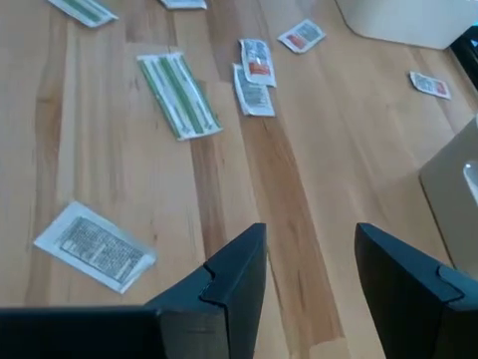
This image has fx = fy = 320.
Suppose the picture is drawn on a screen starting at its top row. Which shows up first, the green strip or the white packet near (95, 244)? the green strip
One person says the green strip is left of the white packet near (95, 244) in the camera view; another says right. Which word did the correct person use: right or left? right
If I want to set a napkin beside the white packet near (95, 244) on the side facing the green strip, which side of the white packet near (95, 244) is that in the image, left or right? right
